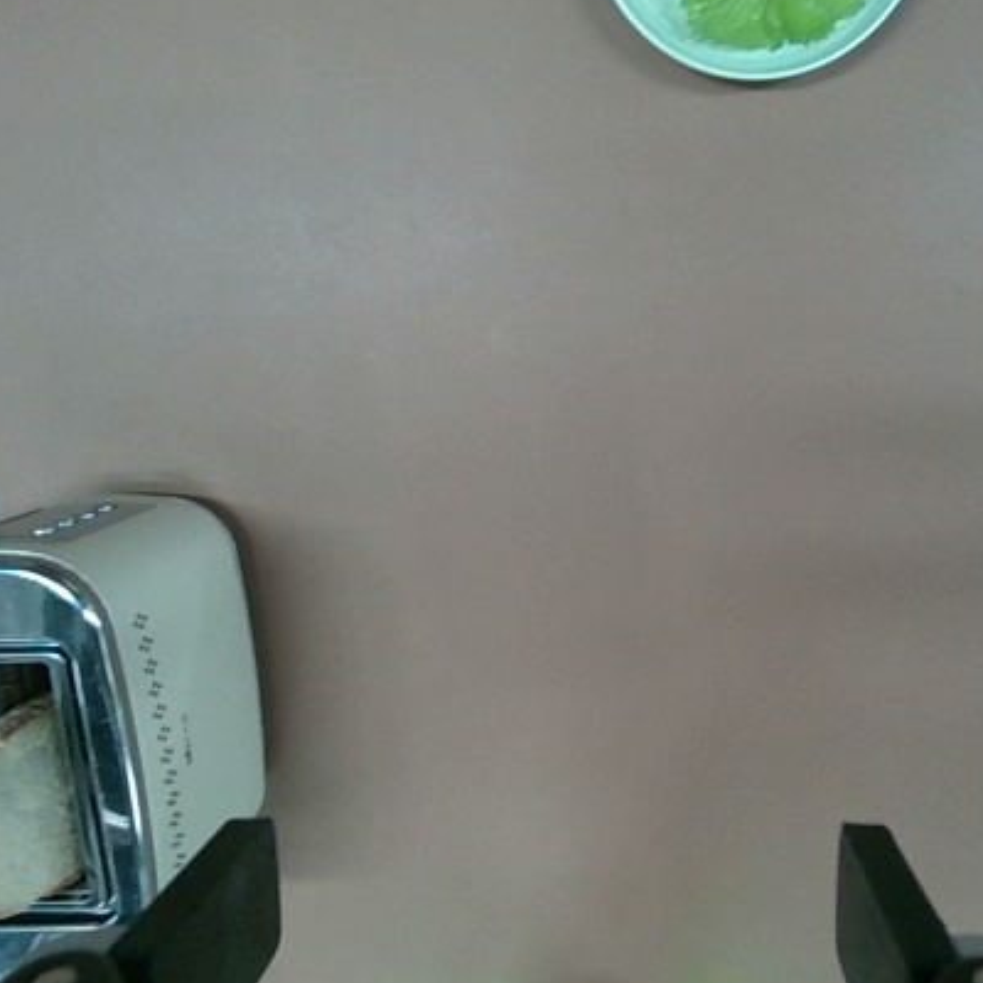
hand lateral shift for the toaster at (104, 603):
left: 254 mm
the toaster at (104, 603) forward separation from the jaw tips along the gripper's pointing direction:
324 mm
